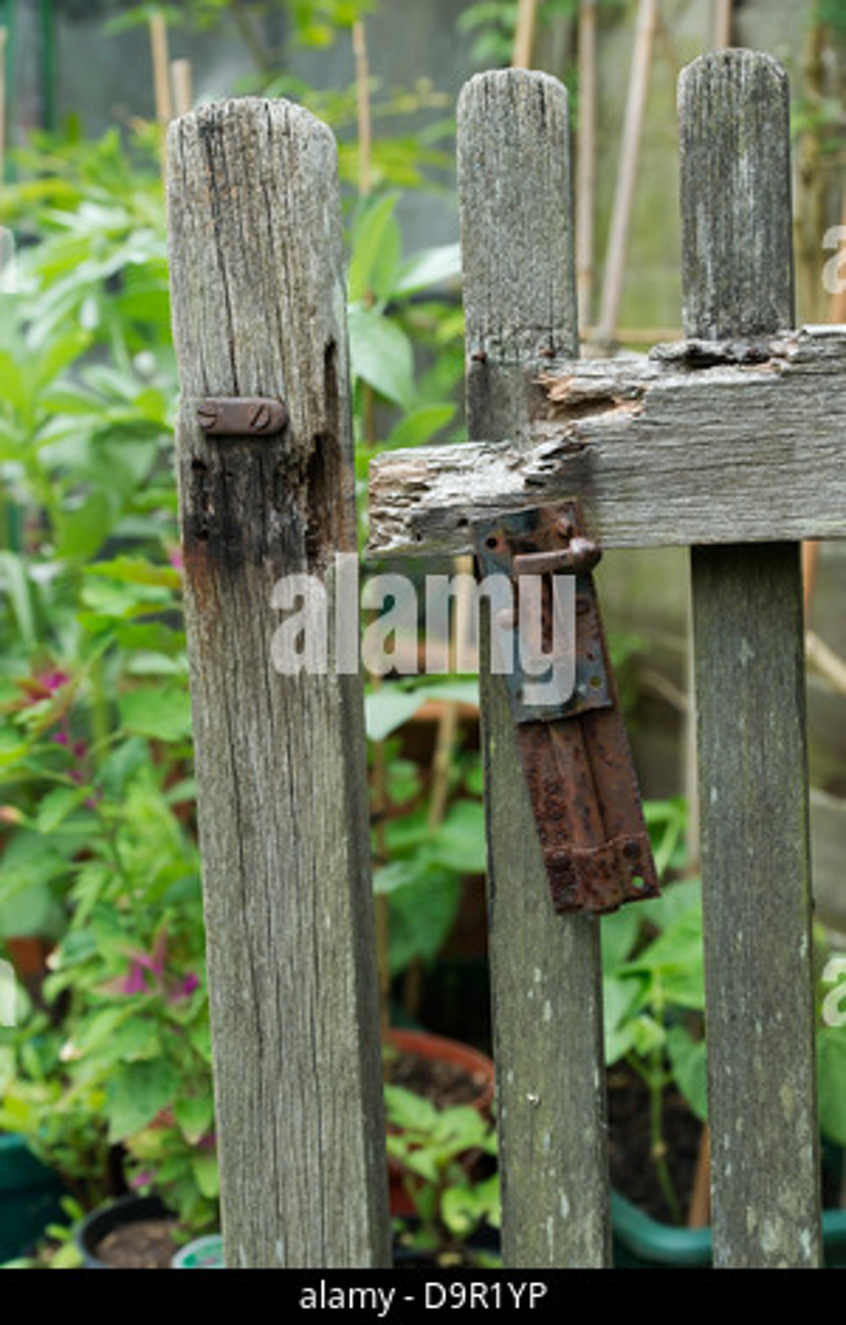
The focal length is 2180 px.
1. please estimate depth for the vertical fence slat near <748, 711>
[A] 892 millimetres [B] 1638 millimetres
[A] 892 millimetres
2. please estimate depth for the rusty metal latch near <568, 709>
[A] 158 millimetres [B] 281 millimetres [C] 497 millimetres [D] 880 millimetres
[D] 880 millimetres
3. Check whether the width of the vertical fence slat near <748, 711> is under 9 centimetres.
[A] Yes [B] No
[A] Yes
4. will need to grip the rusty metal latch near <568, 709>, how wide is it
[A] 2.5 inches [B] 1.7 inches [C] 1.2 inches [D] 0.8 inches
[B] 1.7 inches
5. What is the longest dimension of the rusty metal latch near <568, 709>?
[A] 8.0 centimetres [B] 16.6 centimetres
[B] 16.6 centimetres
